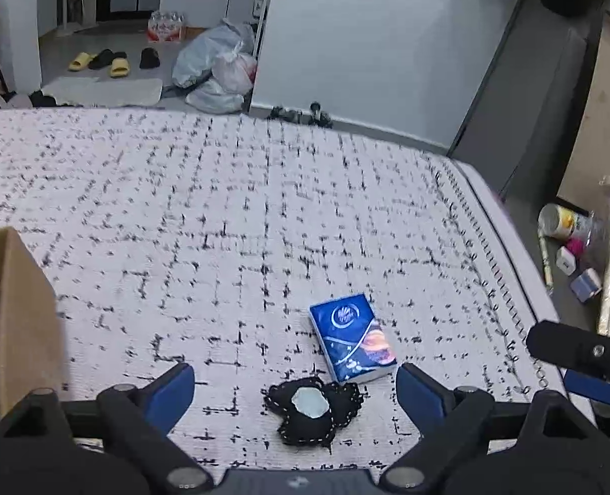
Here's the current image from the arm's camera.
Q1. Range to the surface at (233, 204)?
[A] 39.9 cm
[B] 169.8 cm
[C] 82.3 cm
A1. [A] 39.9 cm

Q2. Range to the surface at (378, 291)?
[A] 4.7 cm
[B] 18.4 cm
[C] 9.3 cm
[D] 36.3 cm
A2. [D] 36.3 cm

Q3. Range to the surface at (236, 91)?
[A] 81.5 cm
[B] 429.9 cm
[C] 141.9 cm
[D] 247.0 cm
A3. [C] 141.9 cm

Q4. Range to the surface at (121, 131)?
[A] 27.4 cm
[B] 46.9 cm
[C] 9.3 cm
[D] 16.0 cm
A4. [B] 46.9 cm

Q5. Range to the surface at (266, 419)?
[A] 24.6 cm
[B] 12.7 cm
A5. [A] 24.6 cm

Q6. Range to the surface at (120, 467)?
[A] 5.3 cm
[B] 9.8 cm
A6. [A] 5.3 cm

